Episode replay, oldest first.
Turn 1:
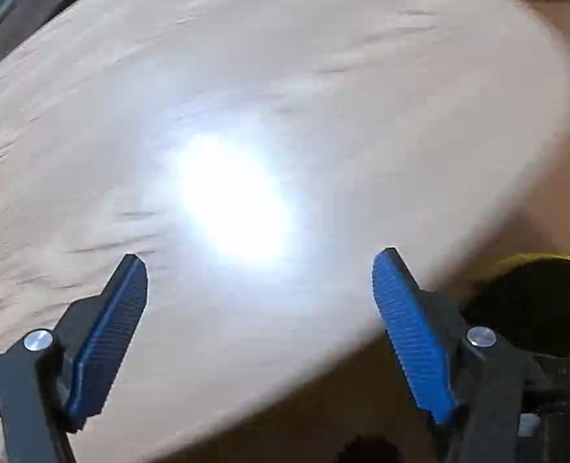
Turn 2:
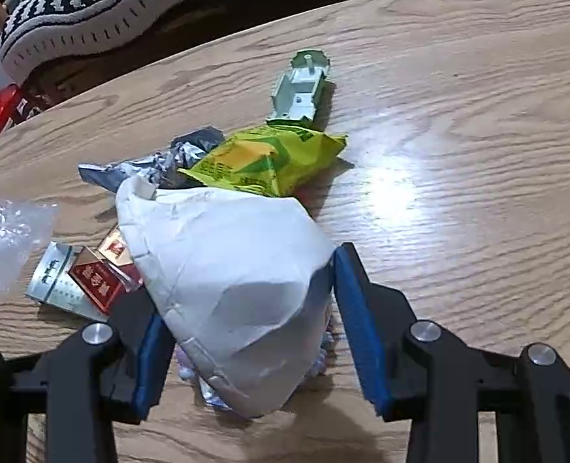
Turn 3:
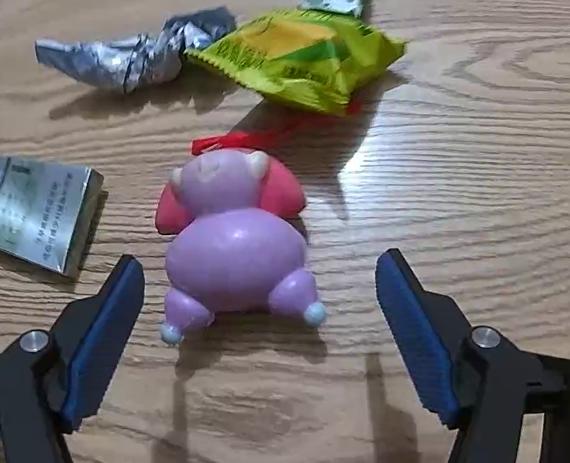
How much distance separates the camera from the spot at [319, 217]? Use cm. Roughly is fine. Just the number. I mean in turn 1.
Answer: 21
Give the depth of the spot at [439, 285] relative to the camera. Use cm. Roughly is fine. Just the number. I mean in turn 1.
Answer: 19
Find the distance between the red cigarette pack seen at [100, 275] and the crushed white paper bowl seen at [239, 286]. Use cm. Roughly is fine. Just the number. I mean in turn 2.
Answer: 18
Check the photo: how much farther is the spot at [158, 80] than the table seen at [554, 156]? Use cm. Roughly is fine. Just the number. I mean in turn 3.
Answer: 4
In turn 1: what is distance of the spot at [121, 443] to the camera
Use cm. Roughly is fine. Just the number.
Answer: 19
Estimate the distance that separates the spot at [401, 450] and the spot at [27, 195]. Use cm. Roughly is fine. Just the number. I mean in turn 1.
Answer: 58
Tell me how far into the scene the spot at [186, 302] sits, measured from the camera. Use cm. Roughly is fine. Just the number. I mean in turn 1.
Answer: 21
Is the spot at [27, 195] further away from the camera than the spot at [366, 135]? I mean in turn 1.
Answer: Yes
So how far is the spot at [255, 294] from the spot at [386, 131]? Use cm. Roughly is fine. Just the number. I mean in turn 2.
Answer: 21
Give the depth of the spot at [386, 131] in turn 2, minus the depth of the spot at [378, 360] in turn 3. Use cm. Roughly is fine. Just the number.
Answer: 12
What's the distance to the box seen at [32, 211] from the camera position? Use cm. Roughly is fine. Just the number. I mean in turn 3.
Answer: 18
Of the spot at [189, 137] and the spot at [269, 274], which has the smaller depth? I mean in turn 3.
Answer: spot at [269, 274]
